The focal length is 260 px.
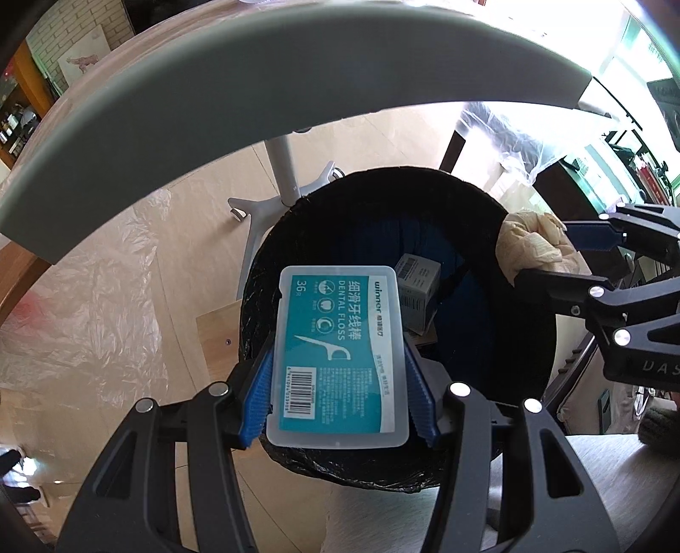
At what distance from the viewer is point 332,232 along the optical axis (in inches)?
7.89

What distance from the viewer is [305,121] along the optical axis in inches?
2.50

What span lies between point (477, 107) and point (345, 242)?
1.364 feet

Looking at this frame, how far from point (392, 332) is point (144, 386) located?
1.271 ft

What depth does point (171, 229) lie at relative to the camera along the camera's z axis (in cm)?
94.2

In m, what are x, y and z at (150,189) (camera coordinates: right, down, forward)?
(-0.054, -0.025, 0.058)

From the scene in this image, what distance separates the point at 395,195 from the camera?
0.629 feet

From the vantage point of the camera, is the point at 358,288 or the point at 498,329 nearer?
the point at 358,288

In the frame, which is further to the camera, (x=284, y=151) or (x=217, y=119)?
(x=284, y=151)

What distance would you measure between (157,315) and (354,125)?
4.009ft

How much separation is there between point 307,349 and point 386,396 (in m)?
0.034

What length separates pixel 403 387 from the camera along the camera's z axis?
0.289 ft

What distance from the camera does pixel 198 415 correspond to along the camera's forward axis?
0.059 meters

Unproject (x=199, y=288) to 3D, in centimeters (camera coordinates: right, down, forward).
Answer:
(-49.9, 4.0, 85.5)

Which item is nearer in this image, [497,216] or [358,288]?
[358,288]

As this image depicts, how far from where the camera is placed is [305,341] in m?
0.096

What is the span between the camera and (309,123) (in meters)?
0.065
